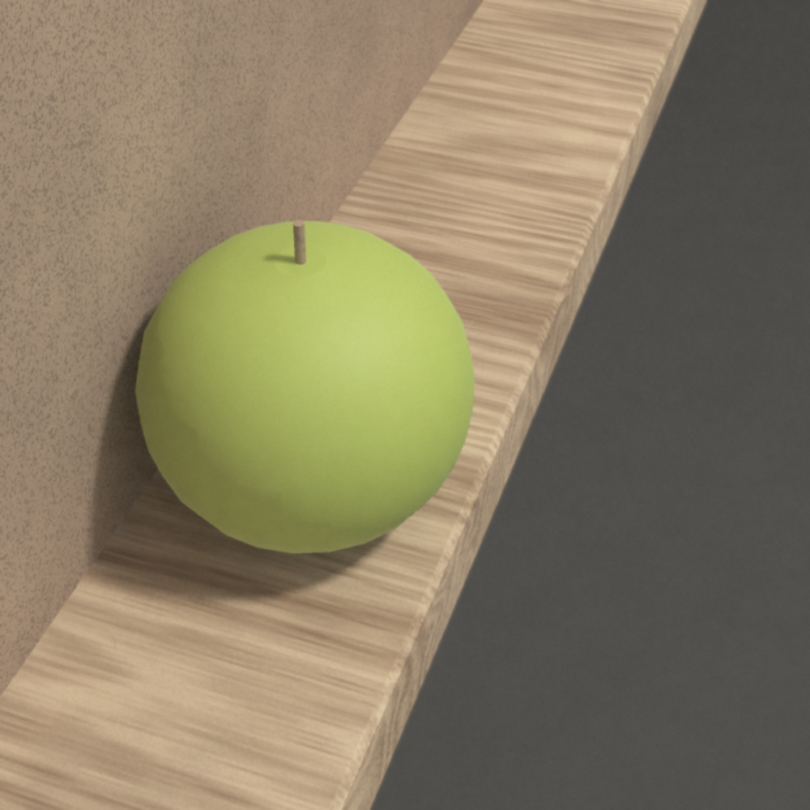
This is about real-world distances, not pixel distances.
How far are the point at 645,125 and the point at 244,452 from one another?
279 millimetres

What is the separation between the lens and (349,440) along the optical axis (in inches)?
11.42

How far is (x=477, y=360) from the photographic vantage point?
39.1 centimetres

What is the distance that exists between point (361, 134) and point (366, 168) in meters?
0.016

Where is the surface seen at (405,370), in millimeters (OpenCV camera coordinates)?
(0, -7, 294)

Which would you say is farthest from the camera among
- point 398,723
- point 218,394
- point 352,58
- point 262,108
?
point 352,58

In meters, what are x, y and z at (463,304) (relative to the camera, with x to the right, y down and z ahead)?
(0.018, -0.030, 0.410)

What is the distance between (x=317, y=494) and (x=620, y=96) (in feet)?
0.871

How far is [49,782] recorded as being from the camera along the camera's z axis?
288 mm

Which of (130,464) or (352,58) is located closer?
(130,464)

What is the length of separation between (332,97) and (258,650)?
0.182 metres

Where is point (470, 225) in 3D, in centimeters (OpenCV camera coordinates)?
(2.1, -5.8, 44.0)

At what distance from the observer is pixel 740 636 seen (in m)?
1.202

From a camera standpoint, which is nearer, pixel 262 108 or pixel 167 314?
pixel 167 314

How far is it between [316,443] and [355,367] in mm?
18

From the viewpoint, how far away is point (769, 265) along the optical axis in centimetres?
160.9

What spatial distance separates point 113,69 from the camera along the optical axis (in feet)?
0.938

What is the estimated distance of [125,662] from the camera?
1.020ft

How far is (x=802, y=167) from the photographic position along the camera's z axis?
1.768 meters

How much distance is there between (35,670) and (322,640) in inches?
2.57

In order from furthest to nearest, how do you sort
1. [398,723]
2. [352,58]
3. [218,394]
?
1. [352,58]
2. [398,723]
3. [218,394]

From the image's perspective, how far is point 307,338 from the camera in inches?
11.37

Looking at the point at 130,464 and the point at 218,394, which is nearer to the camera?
the point at 218,394
